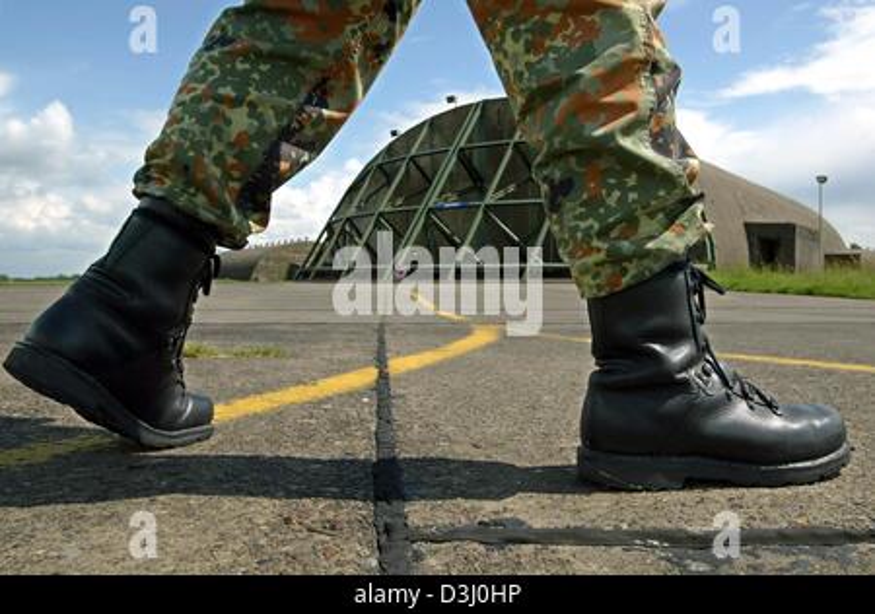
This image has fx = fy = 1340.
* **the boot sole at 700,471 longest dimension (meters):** 0.31
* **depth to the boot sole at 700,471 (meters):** 1.55
